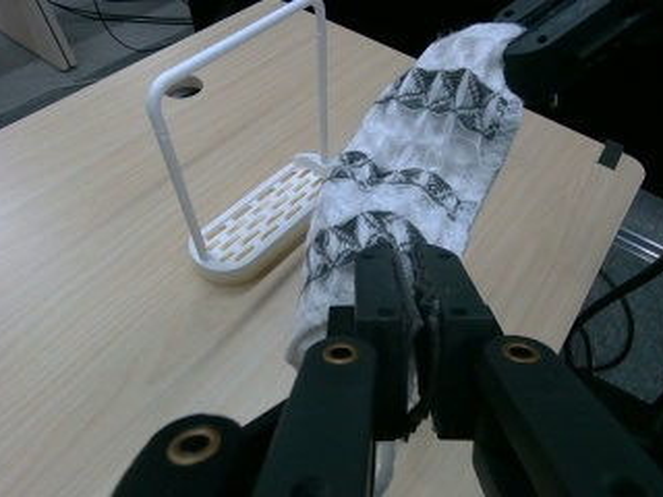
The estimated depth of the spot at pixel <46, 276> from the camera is 40.3 cm.
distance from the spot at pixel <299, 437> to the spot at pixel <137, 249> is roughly 40.5 cm
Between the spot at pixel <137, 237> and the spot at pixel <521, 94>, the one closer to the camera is the spot at pixel <521, 94>.
